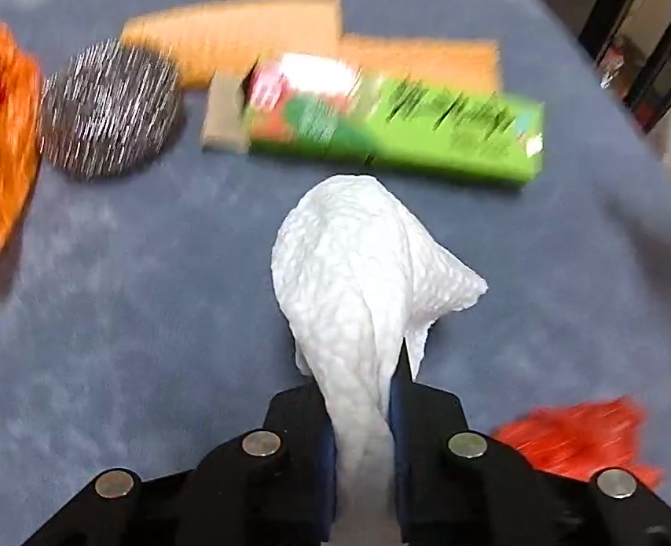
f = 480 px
Q: How far back from the lens is the spot at 455,521? Answer in a sentence.
A: The estimated depth of the spot at 455,521 from the camera is 66 millimeters.
Q: Using depth, how far is the spot at 639,113 from the spot at 574,522? Answer in a sentence.
A: Taking depth into account, the spot at 639,113 and the spot at 574,522 are 1088 millimeters apart.
Q: Identify the one closer to the camera: the spot at 346,103 or the spot at 574,522. Answer in a sentence.
A: Comparing the spot at 346,103 and the spot at 574,522, the smaller distance from the camera belongs to the spot at 574,522.
Q: Give the depth of the spot at 12,519 relative to the camera. Answer in a sentence.
A: The depth of the spot at 12,519 is 138 millimeters.
Q: How far off is the spot at 494,326 from the spot at 455,521? Reply in plain English.
A: Straight-line distance, the spot at 455,521 to the spot at 494,326: 150 millimeters.
Q: What's the camera depth reading for the spot at 549,233? Answer in a sentence.
A: The spot at 549,233 appears at a camera distance of 236 millimeters.
Q: Along the viewing direction, how far away is the spot at 494,326? Answer in a sentence.
A: The distance from the camera to the spot at 494,326 is 206 millimeters.
Q: Need depth of the spot at 639,113 from the camera. Answer in a sentence.
A: Seen from the camera, the spot at 639,113 lies at a depth of 868 millimeters.
